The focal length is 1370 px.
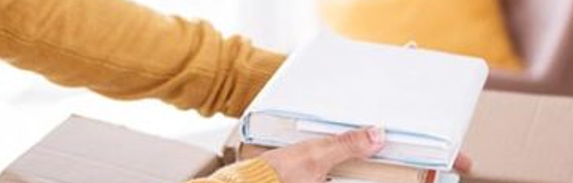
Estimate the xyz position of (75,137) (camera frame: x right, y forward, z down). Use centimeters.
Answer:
(-19, 120, 4)

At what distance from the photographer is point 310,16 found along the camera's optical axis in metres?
3.05

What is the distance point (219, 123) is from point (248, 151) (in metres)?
1.80

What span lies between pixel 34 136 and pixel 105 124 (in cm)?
149

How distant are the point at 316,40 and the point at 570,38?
1.01 metres

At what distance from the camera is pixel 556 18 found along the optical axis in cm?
213

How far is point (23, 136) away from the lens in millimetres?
2674

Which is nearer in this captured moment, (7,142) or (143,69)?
(143,69)

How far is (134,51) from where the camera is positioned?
3.80ft

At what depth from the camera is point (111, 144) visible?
1195mm

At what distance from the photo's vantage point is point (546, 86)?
2116 mm

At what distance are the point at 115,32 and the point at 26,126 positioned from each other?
5.28ft

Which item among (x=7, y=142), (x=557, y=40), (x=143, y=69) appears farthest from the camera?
(x=7, y=142)

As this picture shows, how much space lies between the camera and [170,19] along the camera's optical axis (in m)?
1.18

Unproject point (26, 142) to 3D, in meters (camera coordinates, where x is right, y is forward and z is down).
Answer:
(-0.51, 2.64, 0.10)

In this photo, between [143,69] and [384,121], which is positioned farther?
[143,69]

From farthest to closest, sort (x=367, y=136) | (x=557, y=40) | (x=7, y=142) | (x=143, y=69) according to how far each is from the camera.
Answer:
(x=7, y=142)
(x=557, y=40)
(x=143, y=69)
(x=367, y=136)

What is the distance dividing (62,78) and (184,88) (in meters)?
0.11

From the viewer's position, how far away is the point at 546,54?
2119mm

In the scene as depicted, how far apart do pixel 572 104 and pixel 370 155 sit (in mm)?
413

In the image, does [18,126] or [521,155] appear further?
[18,126]

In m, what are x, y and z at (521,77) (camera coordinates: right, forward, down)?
(0.36, 2.13, -0.02)

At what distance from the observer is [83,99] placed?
2.87m
